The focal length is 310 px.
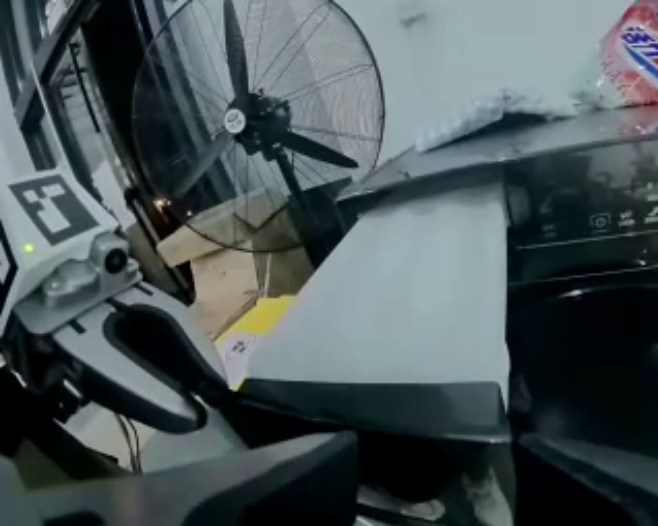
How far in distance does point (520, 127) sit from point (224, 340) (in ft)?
2.805

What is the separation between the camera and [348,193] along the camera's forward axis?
385mm

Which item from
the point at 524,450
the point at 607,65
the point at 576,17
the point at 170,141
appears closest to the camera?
the point at 524,450

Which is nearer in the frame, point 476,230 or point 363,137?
point 476,230

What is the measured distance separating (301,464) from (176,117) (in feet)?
6.722

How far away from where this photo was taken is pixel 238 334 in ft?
2.879

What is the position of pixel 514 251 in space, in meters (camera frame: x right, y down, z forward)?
(0.186, -0.015, 0.280)

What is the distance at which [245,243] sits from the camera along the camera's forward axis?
1.320 meters

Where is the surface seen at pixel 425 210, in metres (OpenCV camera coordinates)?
(0.101, -0.059, 0.325)

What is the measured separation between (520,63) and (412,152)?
1.918ft

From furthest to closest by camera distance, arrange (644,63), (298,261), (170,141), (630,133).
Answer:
1. (170,141)
2. (298,261)
3. (644,63)
4. (630,133)

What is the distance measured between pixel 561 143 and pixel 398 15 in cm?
87.6

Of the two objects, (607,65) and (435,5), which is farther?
(435,5)

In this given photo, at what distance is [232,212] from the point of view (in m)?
1.314

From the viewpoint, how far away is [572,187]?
22.3 cm

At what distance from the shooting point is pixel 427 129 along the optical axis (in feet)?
1.582

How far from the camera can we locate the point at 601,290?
0.743 ft

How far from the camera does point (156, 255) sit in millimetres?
2427

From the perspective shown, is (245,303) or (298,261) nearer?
(245,303)

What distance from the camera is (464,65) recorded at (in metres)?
0.803

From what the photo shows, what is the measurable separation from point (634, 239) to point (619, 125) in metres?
0.136

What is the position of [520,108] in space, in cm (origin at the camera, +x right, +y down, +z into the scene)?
(27.9, -25.2, 39.9)

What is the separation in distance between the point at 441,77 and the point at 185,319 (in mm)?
967
